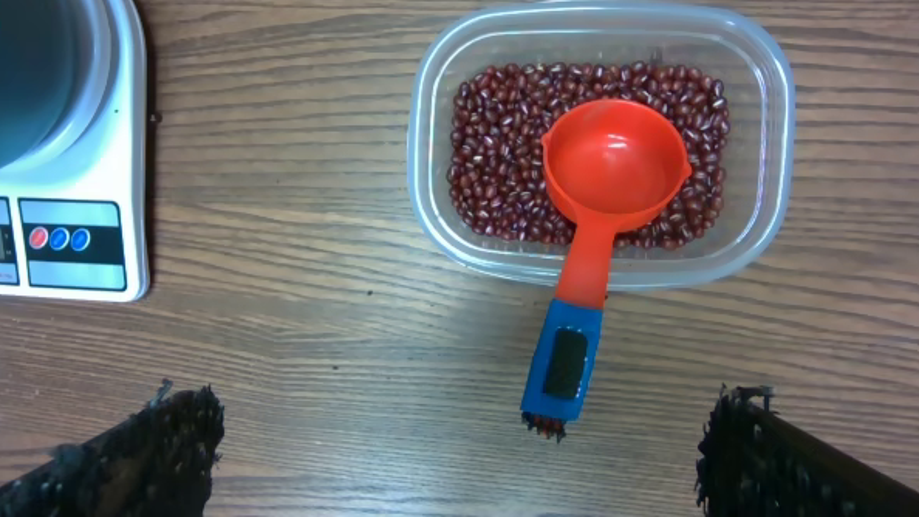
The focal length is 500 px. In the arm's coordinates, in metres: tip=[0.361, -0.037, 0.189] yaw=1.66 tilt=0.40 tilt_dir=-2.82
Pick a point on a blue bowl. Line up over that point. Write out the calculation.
Blue bowl: pixel (27, 62)
Where the gripper would land: (502, 283)
Offset right in the image ≈ -0.218 m
Offset up in the image ≈ 0.110 m
Image right, in the arm's axes = (cos(yaw), sin(yaw)) = (cos(1.66), sin(1.66)) = (-0.089, 0.996)
Image up, in the arm's axes = (-sin(yaw), cos(yaw)) = (-0.996, -0.089)
Move = offset right · image right + offset up · image up = -0.218 · (-0.089, 0.996) + 0.110 · (-0.996, -0.089) = (-0.090, -0.227) m
New position = tip + move = (0.361, -0.037) + (-0.090, -0.227) = (0.271, -0.264) m
Distance to move = √((-0.090)² + (-0.227)²) = 0.244 m
Lined up to begin with (within 0.02 m)? 0.244 ≥ 0.02, so no
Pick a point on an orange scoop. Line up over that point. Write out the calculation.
Orange scoop: pixel (618, 169)
Where the gripper would land: (502, 283)
Offset right in the image ≈ 0.059 m
Offset up in the image ≈ 0.062 m
Image right, in the arm's axes = (cos(yaw), sin(yaw)) = (cos(1.66), sin(1.66)) = (-0.089, 0.996)
Image up, in the arm's axes = (-sin(yaw), cos(yaw)) = (-0.996, -0.089)
Move = offset right · image right + offset up · image up = 0.059 · (-0.089, 0.996) + 0.062 · (-0.996, -0.089) = (-0.067, 0.053) m
New position = tip + move = (0.361, -0.037) + (-0.067, 0.053) = (0.294, 0.016) m
Distance to move = √((-0.067)² + 0.053²) = 0.085 m
Lined up to begin with (within 0.02 m)? 0.085 ≥ 0.02, so no
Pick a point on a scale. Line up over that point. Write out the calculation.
Scale: pixel (61, 200)
Where the gripper would land: (502, 283)
Offset right in the image ≈ -0.264 m
Offset up in the image ≈ 0.048 m
Image right, in the arm's axes = (cos(yaw), sin(yaw)) = (cos(1.66), sin(1.66)) = (-0.089, 0.996)
Image up, in the arm's axes = (-sin(yaw), cos(yaw)) = (-0.996, -0.089)
Move = offset right · image right + offset up · image up = -0.264 · (-0.089, 0.996) + 0.048 · (-0.996, -0.089) = (-0.024, -0.267) m
New position = tip + move = (0.361, -0.037) + (-0.024, -0.267) = (0.337, -0.304) m
Distance to move = √((-0.024)² + (-0.267)²) = 0.268 m
Lined up to begin with (within 0.02 m)? 0.268 ≥ 0.02, so no
